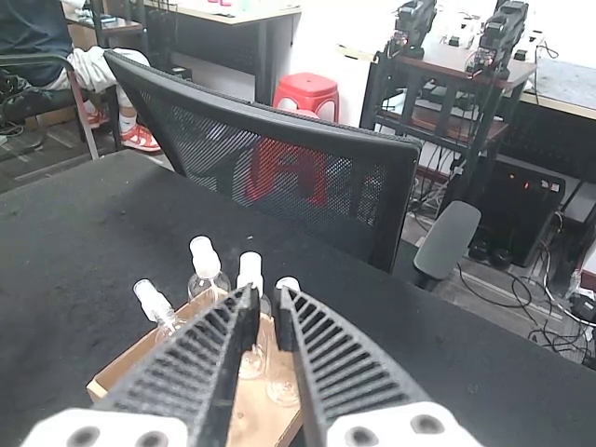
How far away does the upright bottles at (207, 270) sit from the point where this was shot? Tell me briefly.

Looks like 33.0cm.

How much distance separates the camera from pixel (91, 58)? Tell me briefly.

About 172.0cm.

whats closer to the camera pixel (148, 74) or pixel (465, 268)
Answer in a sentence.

Pixel (148, 74) is closest.

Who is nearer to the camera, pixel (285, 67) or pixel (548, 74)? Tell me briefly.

Going with pixel (548, 74).

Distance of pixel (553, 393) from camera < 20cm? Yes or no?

no

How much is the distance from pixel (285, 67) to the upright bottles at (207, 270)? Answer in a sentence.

It comes to 193.6cm.

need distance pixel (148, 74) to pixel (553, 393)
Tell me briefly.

55.3cm

